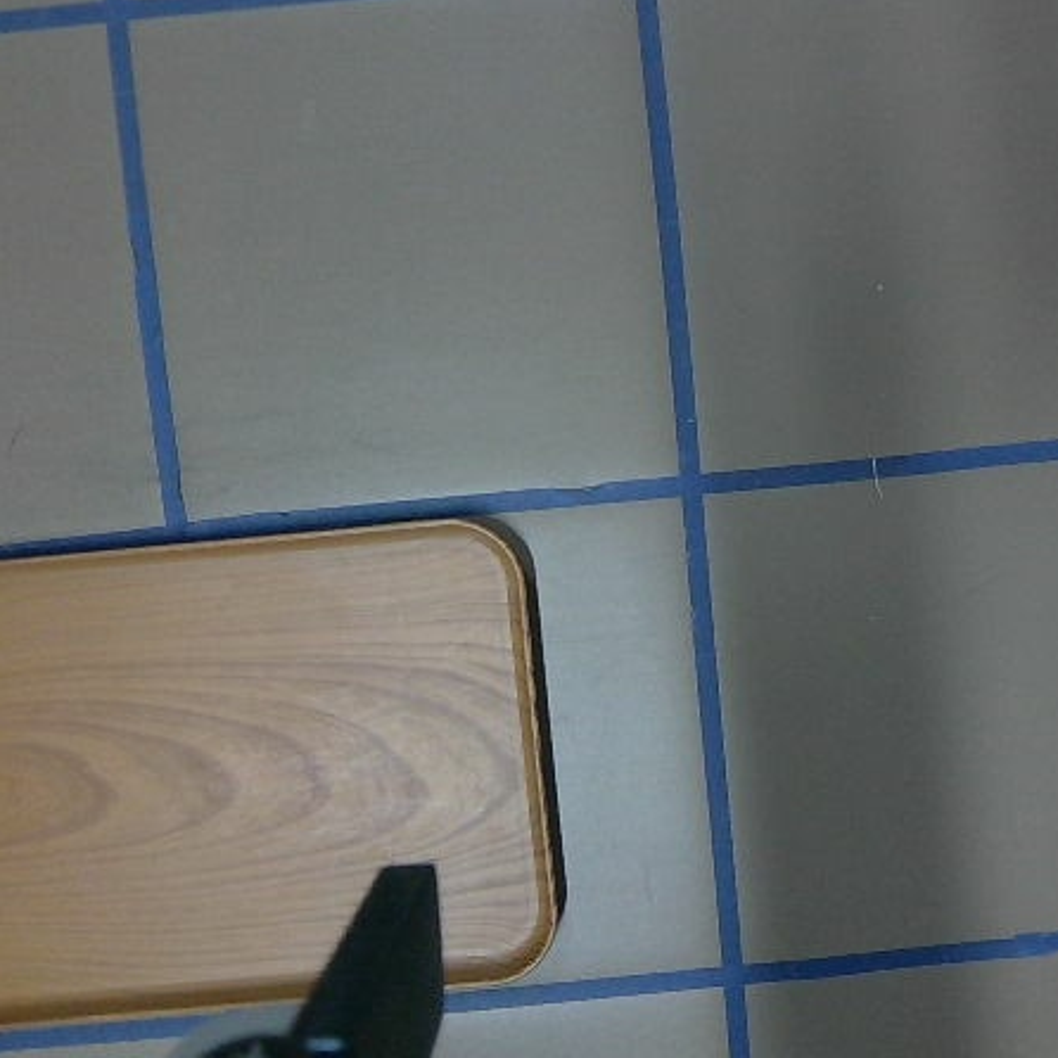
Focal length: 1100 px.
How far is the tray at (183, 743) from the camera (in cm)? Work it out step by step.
Actual size ≈ 22.1 cm
Edges: (205, 544), (244, 1001)
Size in pixels = √((244 - 205)² + (1001 - 544)²) = 459 px
Distance = focal length · actual size / size in pixels = 1100 · 22.1 / 459 = 53.0 cm
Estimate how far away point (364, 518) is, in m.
0.52
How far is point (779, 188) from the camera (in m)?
0.51
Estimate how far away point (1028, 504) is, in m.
0.52
